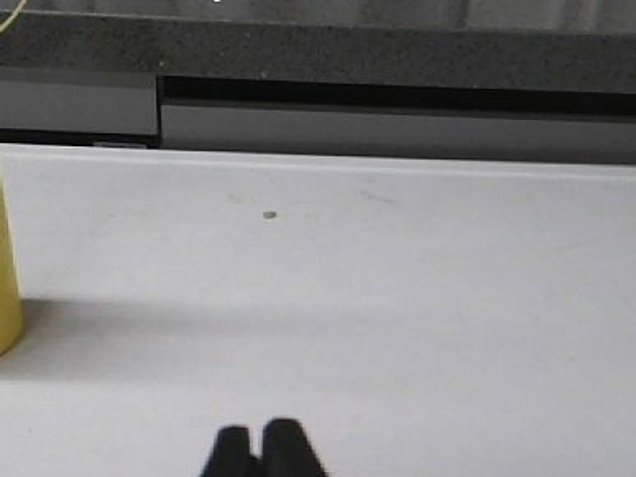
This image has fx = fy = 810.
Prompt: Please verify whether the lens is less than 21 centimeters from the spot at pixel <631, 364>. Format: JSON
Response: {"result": false}

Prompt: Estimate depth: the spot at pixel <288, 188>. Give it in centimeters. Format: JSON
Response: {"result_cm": 54.1}

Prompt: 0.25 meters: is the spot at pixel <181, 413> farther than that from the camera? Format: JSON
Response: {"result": true}

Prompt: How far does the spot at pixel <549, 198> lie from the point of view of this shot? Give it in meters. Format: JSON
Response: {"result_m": 0.547}

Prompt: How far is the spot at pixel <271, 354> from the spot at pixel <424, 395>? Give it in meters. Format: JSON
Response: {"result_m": 0.074}

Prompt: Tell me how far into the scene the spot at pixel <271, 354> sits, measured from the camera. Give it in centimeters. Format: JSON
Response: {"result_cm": 38.7}

